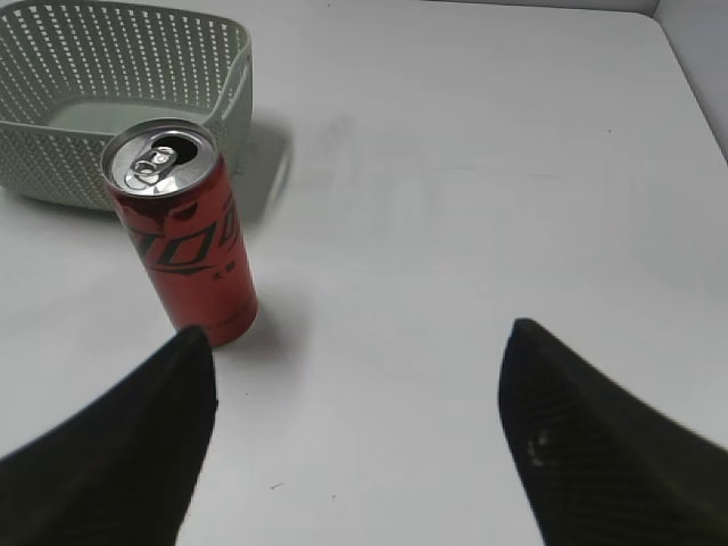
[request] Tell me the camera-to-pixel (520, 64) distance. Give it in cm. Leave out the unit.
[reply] 55.6
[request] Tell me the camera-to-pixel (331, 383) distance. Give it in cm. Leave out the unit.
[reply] 34.0
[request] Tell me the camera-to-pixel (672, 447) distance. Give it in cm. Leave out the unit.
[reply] 7.5
